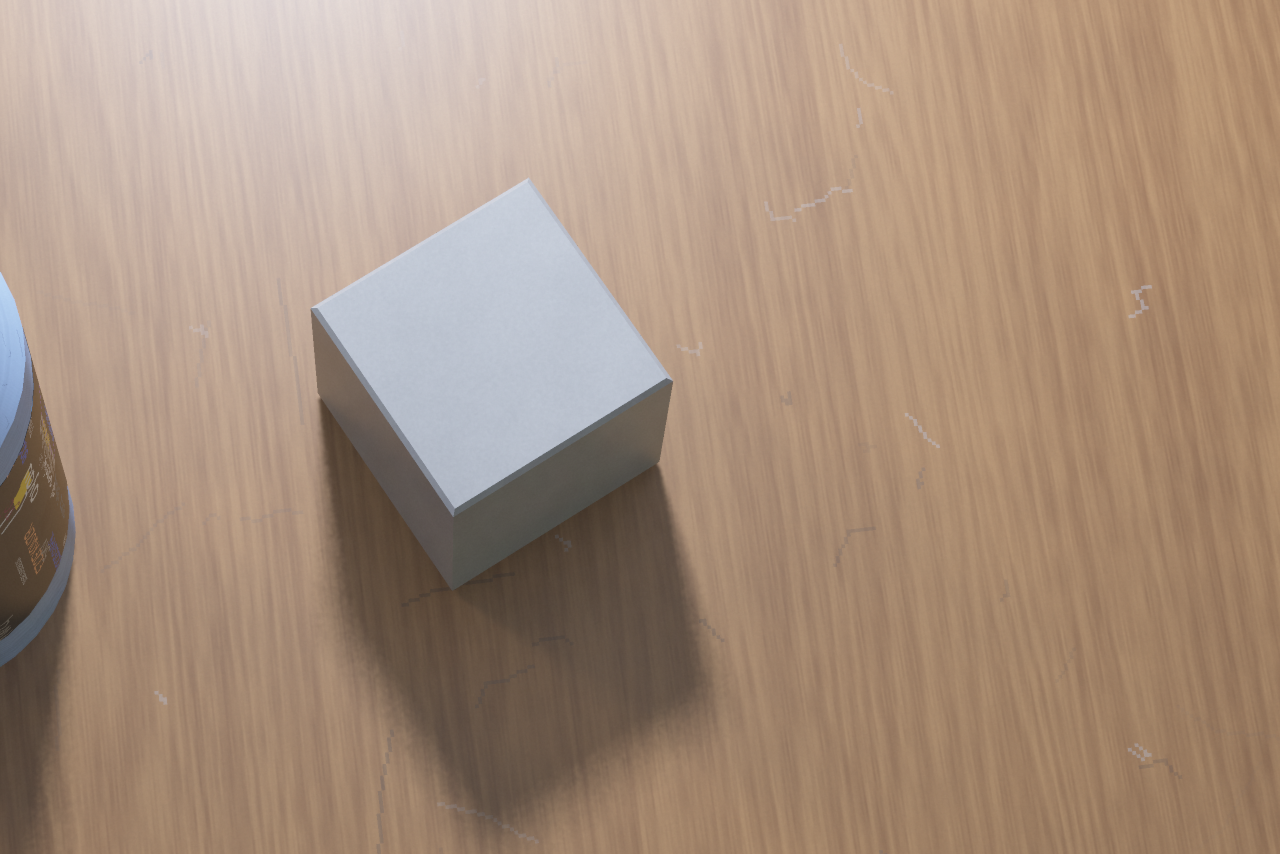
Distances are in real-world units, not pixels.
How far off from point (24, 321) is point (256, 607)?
0.078 meters

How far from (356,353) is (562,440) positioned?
43mm

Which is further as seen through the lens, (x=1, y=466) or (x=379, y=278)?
(x=379, y=278)

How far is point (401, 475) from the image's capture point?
2.471 ft

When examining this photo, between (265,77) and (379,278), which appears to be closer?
(379,278)

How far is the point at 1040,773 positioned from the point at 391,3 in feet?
0.698

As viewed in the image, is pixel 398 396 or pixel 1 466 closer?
pixel 1 466

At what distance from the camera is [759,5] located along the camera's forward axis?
2.696ft

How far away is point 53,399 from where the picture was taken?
2.574 feet

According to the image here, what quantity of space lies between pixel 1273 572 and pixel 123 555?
9.19 inches

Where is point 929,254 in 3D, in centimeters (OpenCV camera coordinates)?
(6.1, -3.6, 80.5)

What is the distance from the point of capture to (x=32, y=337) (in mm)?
789

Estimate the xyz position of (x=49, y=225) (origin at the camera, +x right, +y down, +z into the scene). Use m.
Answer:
(-0.122, -0.042, 0.797)

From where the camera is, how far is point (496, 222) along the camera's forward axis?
74.8cm

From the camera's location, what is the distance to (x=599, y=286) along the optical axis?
74.4cm

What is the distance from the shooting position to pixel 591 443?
2.437ft

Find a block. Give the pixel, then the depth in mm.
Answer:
(490, 382), 737 mm

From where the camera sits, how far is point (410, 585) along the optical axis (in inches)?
30.52
